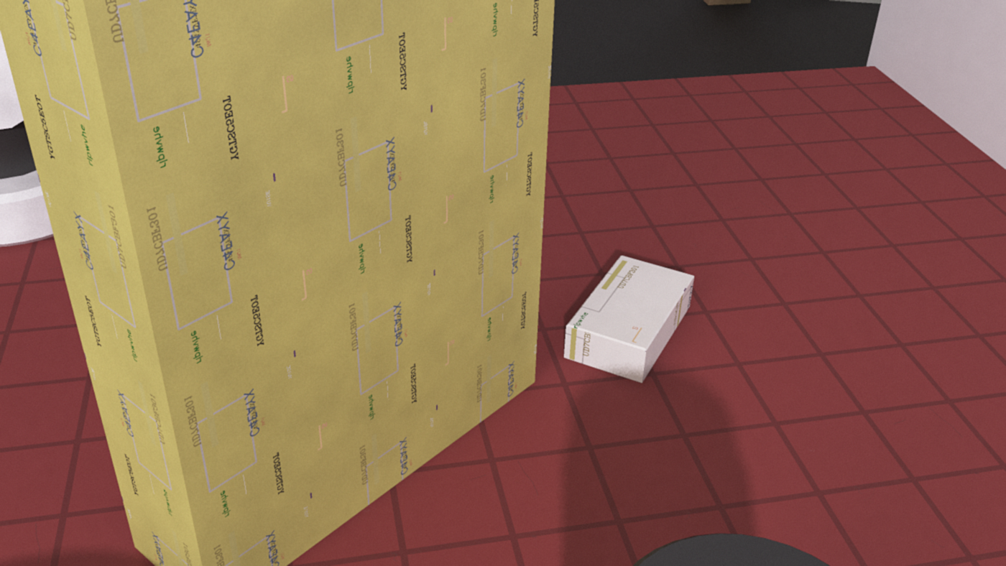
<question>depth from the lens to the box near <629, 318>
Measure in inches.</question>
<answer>Roughly 21.3 inches.</answer>
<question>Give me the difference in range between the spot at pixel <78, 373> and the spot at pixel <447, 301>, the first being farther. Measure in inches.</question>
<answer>3.4 inches farther.</answer>
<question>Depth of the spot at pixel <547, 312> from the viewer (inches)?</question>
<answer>22.9 inches, roughly.</answer>
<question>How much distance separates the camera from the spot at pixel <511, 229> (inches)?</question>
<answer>18.1 inches.</answer>
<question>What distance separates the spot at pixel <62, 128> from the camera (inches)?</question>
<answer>It's 12.1 inches away.</answer>
